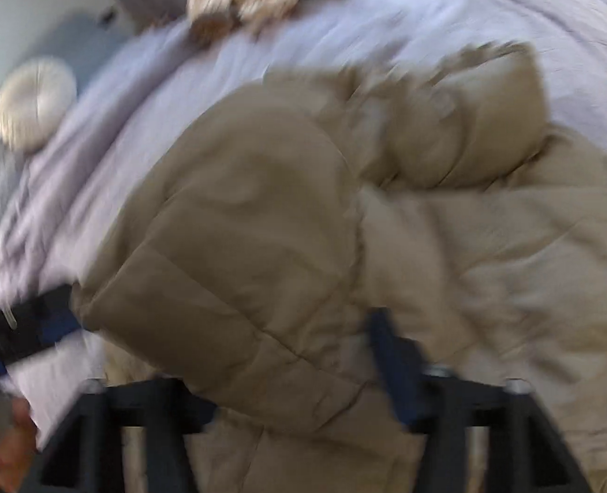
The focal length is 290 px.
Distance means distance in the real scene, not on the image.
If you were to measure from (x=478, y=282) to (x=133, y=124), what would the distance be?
2.061 ft

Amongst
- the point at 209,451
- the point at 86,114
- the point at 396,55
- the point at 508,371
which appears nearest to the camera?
the point at 508,371

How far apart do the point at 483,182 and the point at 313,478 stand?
0.238 m

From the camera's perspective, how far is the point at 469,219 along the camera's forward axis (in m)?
0.169

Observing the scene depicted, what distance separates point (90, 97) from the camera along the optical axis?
0.734 metres

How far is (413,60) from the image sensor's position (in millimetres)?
262

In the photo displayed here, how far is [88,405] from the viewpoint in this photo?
2.53 inches

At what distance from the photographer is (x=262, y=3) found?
435 mm

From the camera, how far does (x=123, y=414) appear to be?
6.9 centimetres

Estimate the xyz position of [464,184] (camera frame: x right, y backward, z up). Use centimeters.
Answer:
(11.7, -18.3, 4.5)

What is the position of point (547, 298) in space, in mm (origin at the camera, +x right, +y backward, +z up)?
(155, -132, -33)

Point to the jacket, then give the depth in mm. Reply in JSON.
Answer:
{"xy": [521, 260], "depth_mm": 147}

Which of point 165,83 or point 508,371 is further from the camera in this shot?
point 165,83

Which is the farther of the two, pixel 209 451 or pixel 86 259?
pixel 86 259

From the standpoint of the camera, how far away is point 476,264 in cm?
15.9

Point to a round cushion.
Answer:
[33,106]

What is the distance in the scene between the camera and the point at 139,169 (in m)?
0.420

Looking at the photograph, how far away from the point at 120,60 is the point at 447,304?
1349 millimetres

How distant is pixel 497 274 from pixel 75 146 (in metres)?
0.895
